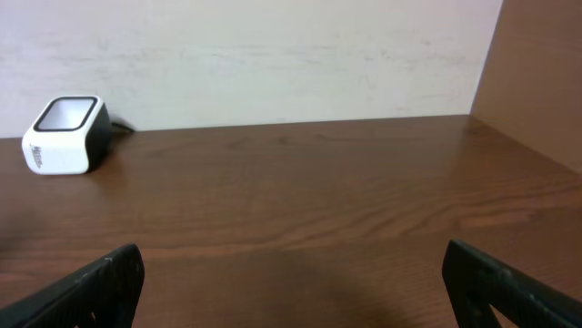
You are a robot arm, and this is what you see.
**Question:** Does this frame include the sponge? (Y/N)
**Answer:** N

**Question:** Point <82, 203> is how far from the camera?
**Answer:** 37.8 cm

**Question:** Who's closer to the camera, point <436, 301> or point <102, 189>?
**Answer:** Point <436, 301>

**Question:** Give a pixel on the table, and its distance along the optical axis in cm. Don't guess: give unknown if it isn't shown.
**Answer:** <365, 210>, 37.0 cm

